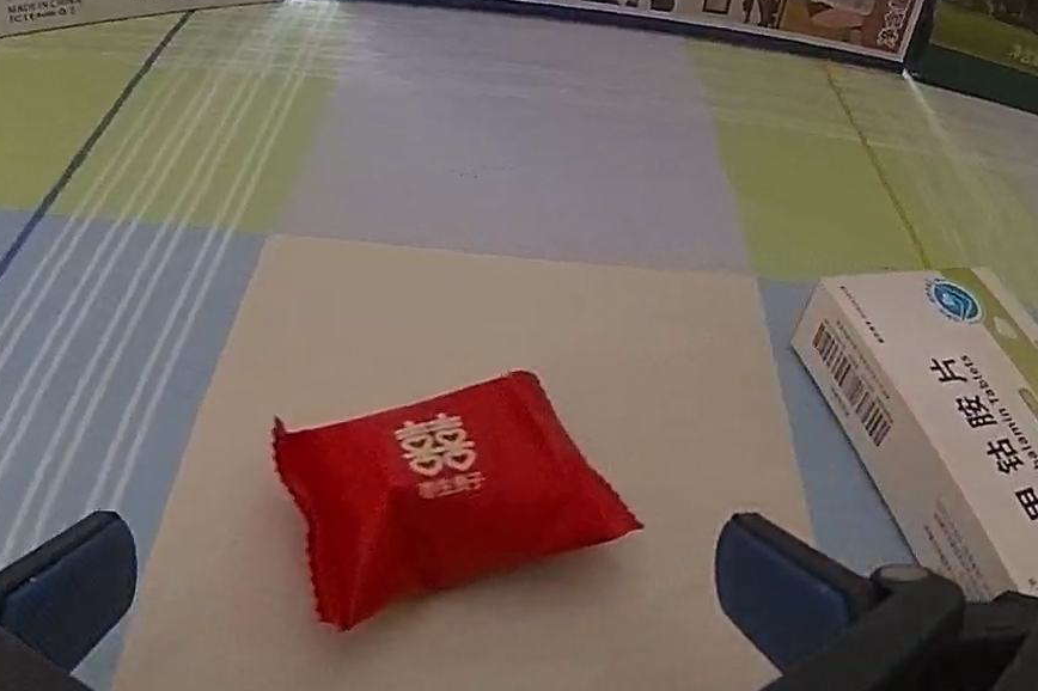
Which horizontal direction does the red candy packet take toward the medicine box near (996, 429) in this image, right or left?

right

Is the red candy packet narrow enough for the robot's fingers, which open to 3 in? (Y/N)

Y

